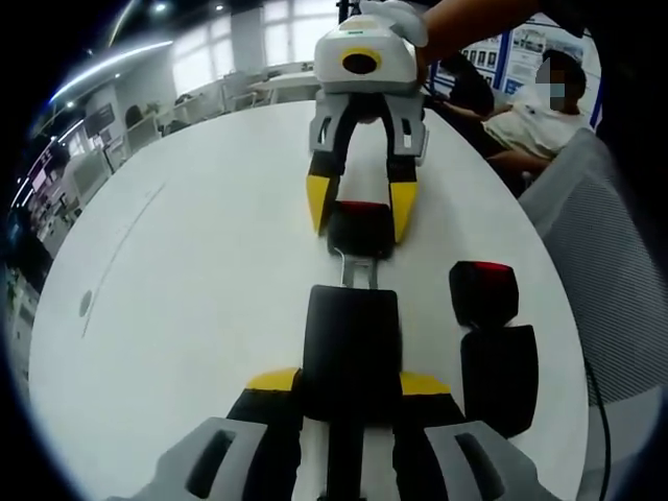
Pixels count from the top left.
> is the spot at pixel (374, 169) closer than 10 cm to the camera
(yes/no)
no
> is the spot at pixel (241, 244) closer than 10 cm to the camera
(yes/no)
no
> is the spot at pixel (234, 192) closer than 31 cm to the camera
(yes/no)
yes
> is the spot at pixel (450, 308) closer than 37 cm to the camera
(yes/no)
yes
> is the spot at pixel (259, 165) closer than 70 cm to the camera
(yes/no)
yes
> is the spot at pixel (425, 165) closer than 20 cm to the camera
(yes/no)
no
